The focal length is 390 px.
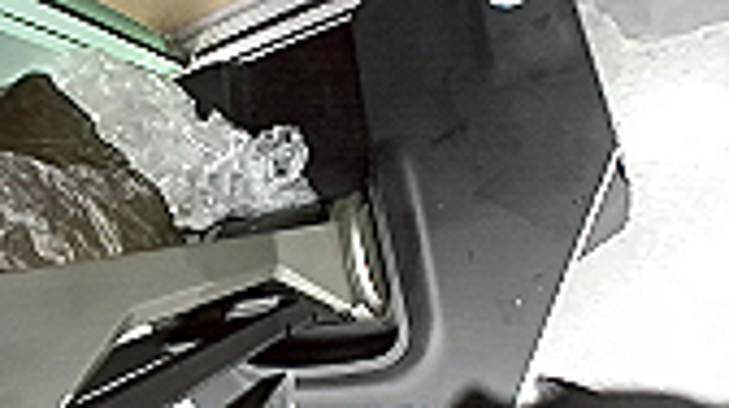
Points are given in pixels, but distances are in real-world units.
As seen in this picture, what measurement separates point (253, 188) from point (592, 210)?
1.097 feet

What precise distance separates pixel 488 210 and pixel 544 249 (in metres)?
0.064

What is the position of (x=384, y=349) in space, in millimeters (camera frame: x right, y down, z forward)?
(21, 144, 387)

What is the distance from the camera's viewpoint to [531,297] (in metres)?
0.374

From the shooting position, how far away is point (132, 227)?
0.336 m

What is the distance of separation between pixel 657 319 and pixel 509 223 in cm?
38.2

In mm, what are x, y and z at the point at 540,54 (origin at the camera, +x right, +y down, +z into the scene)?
(174, -148, 384)

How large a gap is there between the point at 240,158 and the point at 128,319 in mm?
240

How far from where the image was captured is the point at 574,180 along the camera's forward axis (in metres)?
0.369

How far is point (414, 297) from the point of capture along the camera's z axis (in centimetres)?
40.1

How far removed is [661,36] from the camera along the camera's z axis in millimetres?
563

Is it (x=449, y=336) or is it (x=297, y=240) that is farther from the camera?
(x=449, y=336)

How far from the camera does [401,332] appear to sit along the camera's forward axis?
1.260ft

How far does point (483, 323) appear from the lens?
384 millimetres

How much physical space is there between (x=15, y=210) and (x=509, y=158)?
428 mm

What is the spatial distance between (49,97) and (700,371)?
0.864 metres

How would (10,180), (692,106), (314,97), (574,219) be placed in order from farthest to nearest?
(692,106) > (314,97) > (574,219) > (10,180)

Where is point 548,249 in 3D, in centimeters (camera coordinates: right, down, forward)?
(17.7, 4.3, 37.3)

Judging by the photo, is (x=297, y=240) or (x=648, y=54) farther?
(x=648, y=54)

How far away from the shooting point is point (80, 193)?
320 mm

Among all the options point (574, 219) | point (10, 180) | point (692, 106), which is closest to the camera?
point (10, 180)

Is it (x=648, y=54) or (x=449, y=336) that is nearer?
(x=449, y=336)

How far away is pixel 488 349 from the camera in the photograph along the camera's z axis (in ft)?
1.250
